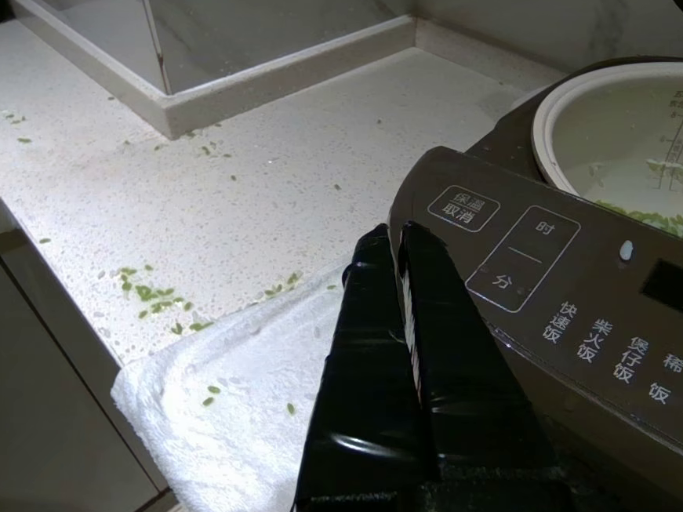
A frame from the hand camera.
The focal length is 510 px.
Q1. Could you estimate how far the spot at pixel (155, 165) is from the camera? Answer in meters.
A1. 0.549

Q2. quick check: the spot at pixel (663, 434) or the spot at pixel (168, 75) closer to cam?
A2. spot at pixel (663, 434)

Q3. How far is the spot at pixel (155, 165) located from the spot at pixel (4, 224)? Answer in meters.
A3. 0.158

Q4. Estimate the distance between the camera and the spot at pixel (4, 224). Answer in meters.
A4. 0.528

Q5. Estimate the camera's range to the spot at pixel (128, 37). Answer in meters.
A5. 0.572

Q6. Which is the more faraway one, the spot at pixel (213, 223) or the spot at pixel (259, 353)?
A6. spot at pixel (213, 223)

